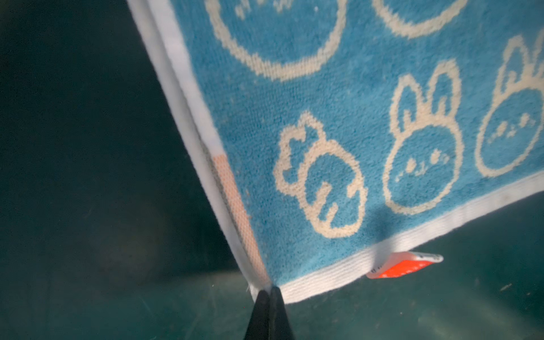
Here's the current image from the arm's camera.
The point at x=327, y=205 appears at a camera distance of 10.1 cm.
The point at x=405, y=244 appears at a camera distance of 12.1 cm.
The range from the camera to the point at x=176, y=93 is 7.4 cm.
